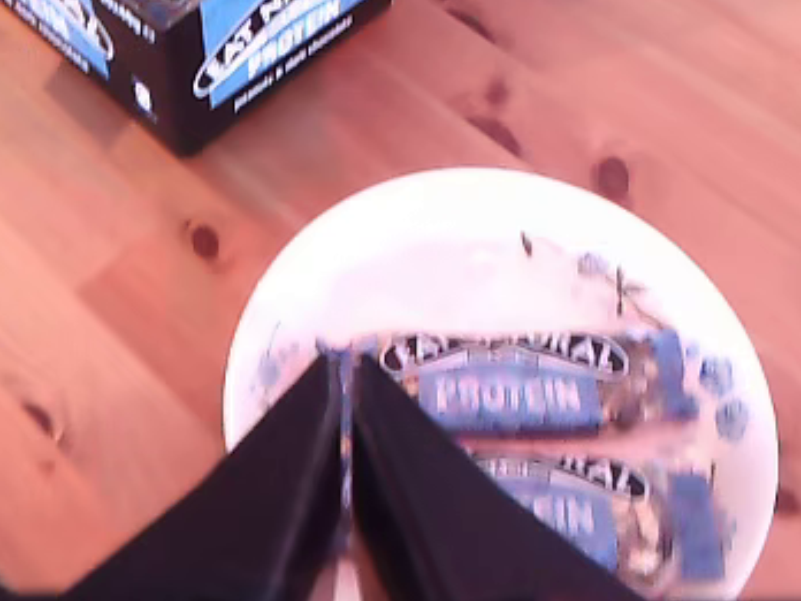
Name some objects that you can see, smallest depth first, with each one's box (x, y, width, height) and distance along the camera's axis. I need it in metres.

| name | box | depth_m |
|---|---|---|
| protein bar | [474, 451, 251, 143] | 0.349 |
| protein bar | [368, 329, 329, 106] | 0.381 |

